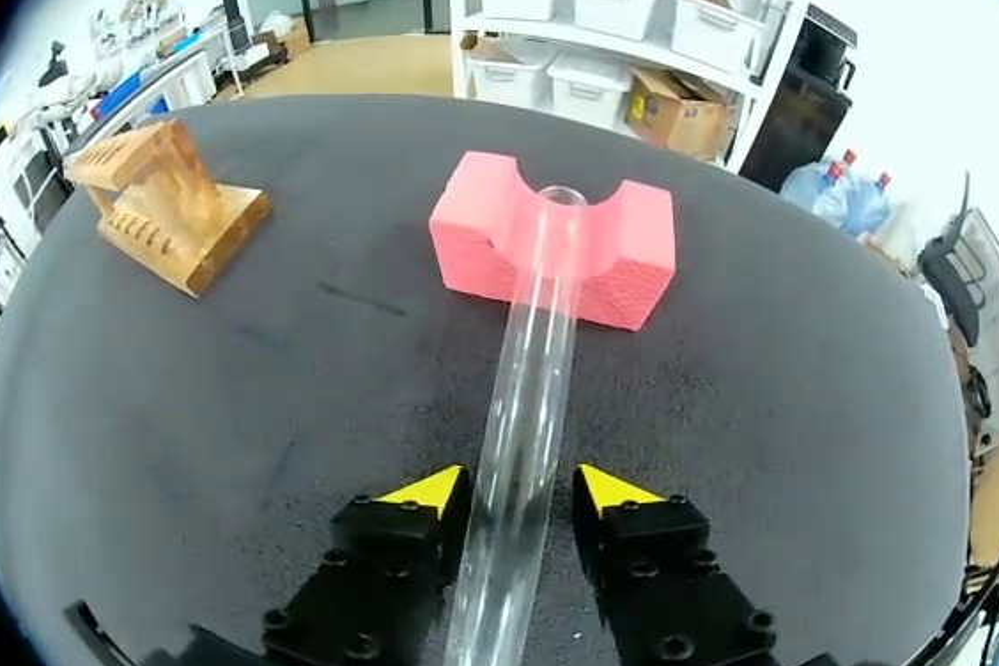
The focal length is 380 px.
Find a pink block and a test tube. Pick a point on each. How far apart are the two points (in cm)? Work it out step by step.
Pink block: at (482, 222), depth ~ 11.8 cm
Test tube: at (495, 590), depth ~ 8.5 cm
Gap in the image plane ~ 10.7 cm
Depth gap = 11.8 - 8.5 = 3.3 cm
Total distance = sqrt(gap in the image plane**2 + depth gap**2) = sqrt(10.7**2 + 3.3**2) = 11.2 cm
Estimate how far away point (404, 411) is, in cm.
12.3
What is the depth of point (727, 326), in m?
0.15
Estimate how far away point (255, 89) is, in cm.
197.9
